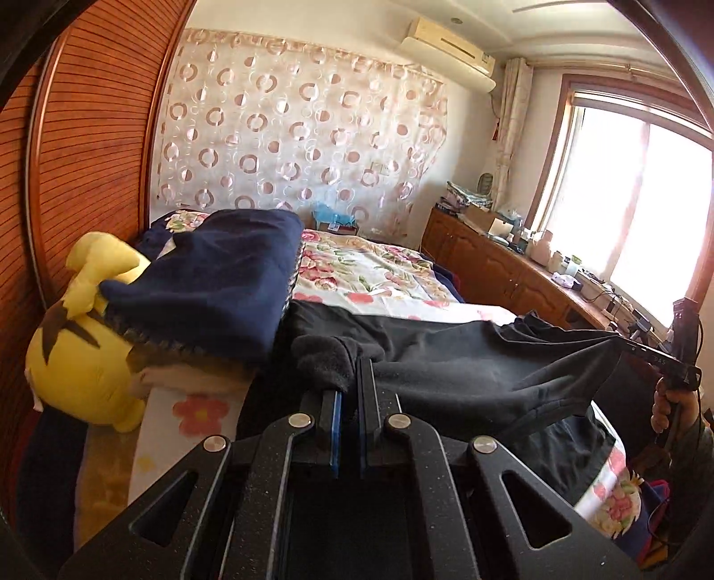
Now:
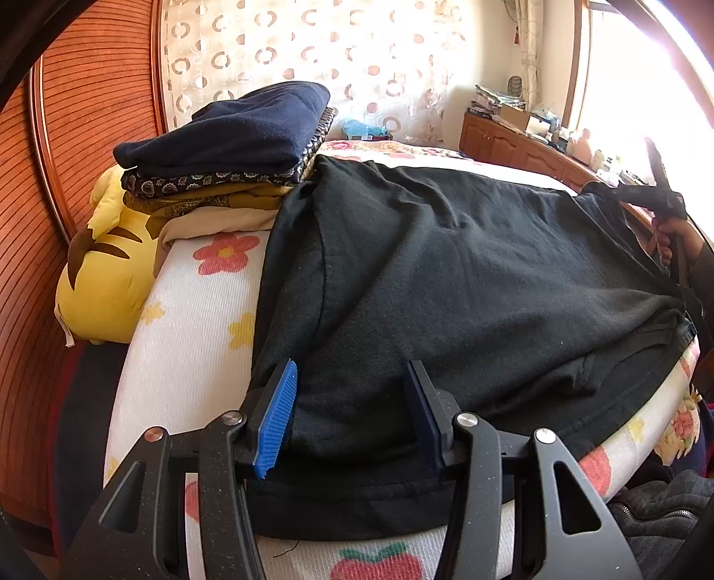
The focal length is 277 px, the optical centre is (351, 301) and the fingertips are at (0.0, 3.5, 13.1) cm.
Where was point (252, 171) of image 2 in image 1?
[229, 358]
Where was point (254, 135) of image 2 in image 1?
[232, 331]
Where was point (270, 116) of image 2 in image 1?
[245, 306]
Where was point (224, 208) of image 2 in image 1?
[200, 371]
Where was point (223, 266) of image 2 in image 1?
[201, 429]
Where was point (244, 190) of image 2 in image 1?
[220, 362]
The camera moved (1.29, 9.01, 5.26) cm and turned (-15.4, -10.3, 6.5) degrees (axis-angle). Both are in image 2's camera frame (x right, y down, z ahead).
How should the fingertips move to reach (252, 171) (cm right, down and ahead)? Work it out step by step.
In image 1: (229, 358)
Lens distortion: too large to triangulate
Estimated depth ≈ 17.4 cm
Right of the camera ≈ -7.1 cm
Down from the camera ≈ -9.3 cm
Offset = (right, down, depth) - fingertips = (-7.1, -9.3, 17.4) - (0.0, 3.5, 13.1) = (-7.1, -12.8, 4.3) cm
Is that point where the fingertips would close? no
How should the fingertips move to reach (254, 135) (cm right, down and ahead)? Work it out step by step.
In image 1: (232, 331)
Lens distortion: too large to triangulate
Estimated depth ≈ 15.8 cm
Right of the camera ≈ -6.7 cm
Down from the camera ≈ -11.5 cm
Offset = (right, down, depth) - fingertips = (-6.7, -11.5, 15.8) - (0.0, 3.5, 13.1) = (-6.7, -15.0, 2.7) cm
Is that point where the fingertips would close? no
